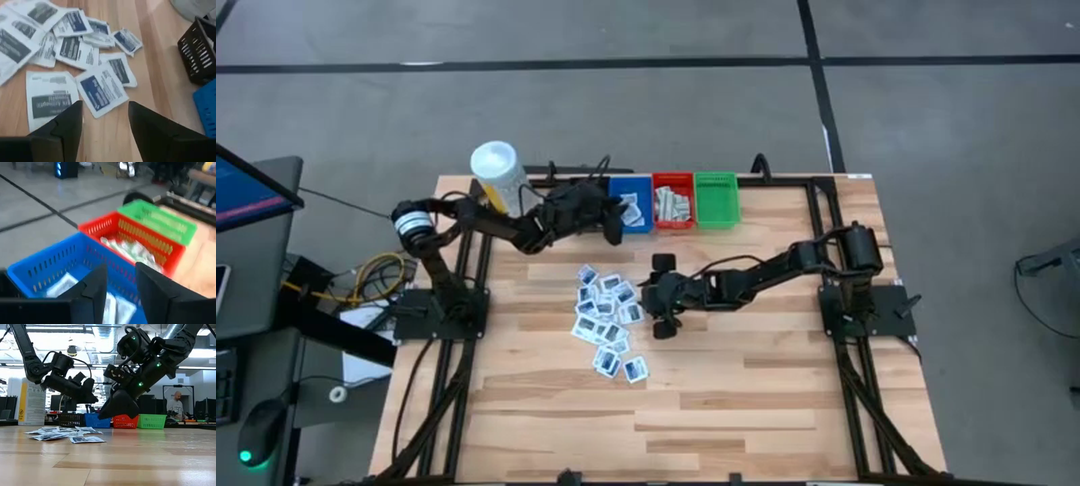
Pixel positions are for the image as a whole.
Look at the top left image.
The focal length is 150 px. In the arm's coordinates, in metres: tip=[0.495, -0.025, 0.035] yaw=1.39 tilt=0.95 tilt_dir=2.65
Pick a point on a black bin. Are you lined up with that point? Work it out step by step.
Black bin: pixel (203, 48)
Going straight down, the gripper lands at: (85, 120)
Offset right in the image ≈ 0.179 m
Offset up in the image ≈ 0.119 m
Image right, in the arm's axes = (cos(yaw), sin(yaw)) = (cos(1.39), sin(1.39)) = (0.180, 0.984)
Image up, in the arm's axes = (-sin(yaw), cos(yaw)) = (-0.984, 0.180)
Move = offset right * image right + offset up * image up = 0.179 * (0.180, 0.984) + 0.119 * (-0.984, 0.180) = (-0.085, 0.198) m
Target = tip + move = (0.495, -0.025) + (-0.085, 0.198) = (0.410, 0.173) m
Length of the move = sqrt((-0.085)^2 + 0.198^2) = 0.215 m
Lined up (within 0.02 m)? 0.215 >= 0.02, so no
